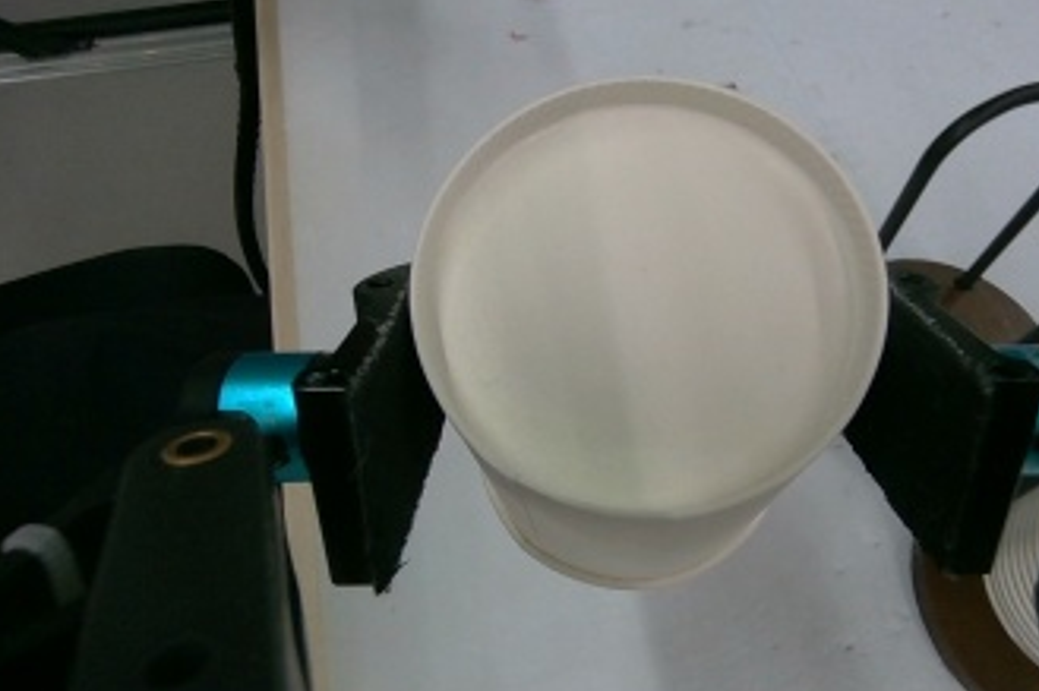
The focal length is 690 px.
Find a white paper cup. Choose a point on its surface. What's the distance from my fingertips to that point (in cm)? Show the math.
Where the fingertips would meet: pixel (638, 386), depth ≈ 11.2 cm
White paper cup: pixel (652, 276), depth ≈ 9.4 cm
Forward = object depth − fingertip depth = 9.4 − 11.2 = -1.8 cm
Right of the fingertips ≈ 0.1 cm
Down from the fingertips ≈ -1.6 cm
Straight-line distance = √(forward² + right² + down²) = √((-1.8)² + 0.1² + (-1.6)²) = 2.4 cm
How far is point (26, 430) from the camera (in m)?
0.453
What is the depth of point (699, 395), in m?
0.088
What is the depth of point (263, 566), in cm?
5.6
